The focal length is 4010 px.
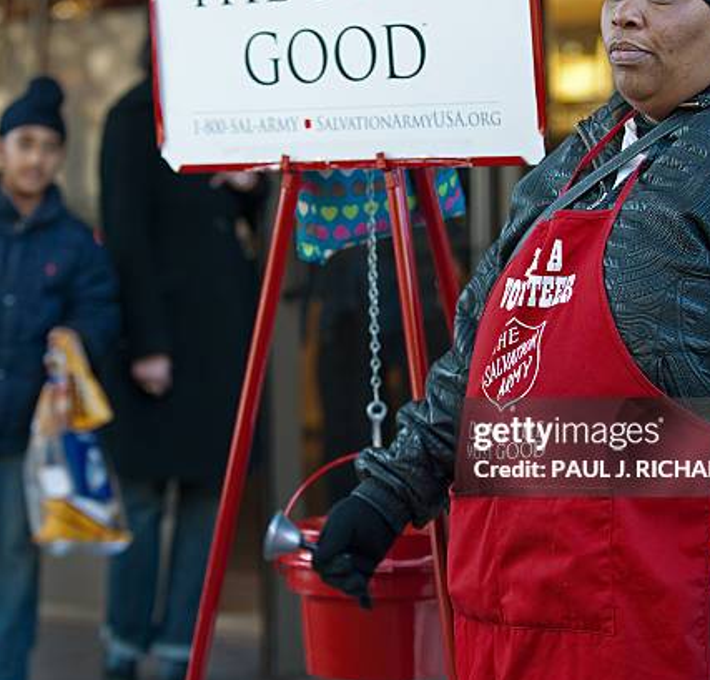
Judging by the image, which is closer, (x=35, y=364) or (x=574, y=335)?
(x=574, y=335)

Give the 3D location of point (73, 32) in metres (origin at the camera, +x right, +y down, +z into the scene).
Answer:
(-0.98, -1.07, 13.93)

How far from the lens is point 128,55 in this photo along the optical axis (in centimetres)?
1381

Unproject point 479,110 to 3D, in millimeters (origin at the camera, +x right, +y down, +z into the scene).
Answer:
(213, -391, 6831)

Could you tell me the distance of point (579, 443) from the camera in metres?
5.17

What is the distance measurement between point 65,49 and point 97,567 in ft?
5.94

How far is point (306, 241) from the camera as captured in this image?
8045mm

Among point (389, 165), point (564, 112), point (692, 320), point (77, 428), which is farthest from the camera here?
point (564, 112)

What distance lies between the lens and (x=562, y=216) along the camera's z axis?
538 centimetres

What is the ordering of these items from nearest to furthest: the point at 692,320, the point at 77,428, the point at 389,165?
the point at 692,320, the point at 389,165, the point at 77,428

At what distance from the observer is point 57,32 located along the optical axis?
1397 centimetres

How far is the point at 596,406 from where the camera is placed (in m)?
5.21

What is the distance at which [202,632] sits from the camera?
714 cm

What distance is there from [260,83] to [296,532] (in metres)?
0.81

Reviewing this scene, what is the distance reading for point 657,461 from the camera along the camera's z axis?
16.8 feet

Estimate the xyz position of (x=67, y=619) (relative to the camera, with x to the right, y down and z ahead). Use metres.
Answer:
(-0.99, 0.96, 13.84)

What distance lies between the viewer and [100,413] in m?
11.1

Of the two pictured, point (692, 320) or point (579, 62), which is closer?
point (692, 320)

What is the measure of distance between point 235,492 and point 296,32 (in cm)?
83

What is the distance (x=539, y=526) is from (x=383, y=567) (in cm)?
200

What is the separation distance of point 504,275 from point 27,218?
5.85 metres

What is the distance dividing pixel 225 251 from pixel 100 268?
638 millimetres

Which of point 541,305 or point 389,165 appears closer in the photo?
point 541,305
